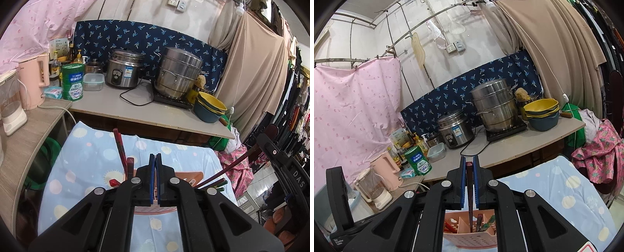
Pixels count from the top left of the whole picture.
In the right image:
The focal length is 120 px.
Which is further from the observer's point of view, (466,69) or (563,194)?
(466,69)

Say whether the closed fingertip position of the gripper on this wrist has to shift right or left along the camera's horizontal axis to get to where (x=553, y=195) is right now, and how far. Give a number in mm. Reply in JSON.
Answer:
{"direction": "right", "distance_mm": 275}

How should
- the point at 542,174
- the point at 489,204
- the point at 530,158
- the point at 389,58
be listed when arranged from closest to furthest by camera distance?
the point at 489,204, the point at 542,174, the point at 530,158, the point at 389,58

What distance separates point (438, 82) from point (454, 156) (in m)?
0.76

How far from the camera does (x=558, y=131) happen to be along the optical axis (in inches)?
21.65

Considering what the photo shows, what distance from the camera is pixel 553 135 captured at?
0.55 metres

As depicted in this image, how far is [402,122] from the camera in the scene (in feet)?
3.93

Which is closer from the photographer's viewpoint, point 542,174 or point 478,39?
point 542,174

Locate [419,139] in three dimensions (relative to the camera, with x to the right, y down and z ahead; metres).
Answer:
(-0.478, 0.081, 1.068)

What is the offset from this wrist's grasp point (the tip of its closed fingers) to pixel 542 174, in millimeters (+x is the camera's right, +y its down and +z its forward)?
(288, 138, 265)

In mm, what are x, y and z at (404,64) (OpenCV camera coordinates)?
(-741, -752, 1081)

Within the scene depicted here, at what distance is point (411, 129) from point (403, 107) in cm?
28.0

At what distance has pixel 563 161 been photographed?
1.272 feet

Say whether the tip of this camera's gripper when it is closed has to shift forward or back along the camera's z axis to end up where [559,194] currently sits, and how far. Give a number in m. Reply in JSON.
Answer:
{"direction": "forward", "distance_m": 0.143}

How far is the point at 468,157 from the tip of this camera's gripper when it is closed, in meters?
0.61

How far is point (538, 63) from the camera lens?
2.496ft

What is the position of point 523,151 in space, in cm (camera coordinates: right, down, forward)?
(26.9, 10.7, 55.5)

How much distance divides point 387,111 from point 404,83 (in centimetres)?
40.7

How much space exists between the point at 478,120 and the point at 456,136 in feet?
1.20

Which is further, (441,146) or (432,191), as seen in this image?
(441,146)

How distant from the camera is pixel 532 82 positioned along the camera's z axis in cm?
85.3

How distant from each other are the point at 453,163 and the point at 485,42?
1.15m

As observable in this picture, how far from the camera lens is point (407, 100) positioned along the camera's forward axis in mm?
1225

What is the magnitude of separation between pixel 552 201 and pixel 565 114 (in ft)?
2.04

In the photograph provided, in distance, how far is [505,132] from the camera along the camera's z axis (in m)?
0.75

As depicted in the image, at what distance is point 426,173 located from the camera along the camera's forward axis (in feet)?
2.40

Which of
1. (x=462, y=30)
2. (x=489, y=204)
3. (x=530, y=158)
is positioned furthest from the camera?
(x=462, y=30)
